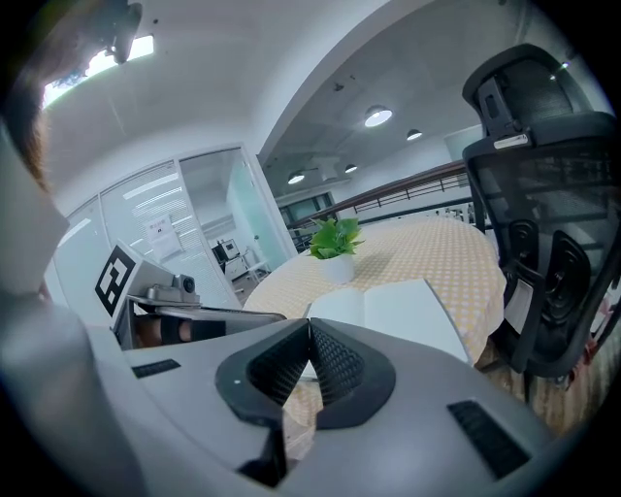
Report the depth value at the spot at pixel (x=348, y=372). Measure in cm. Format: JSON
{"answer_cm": 6}
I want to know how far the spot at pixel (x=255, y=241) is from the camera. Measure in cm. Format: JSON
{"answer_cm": 286}
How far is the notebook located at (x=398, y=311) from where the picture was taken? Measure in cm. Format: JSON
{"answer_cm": 24}
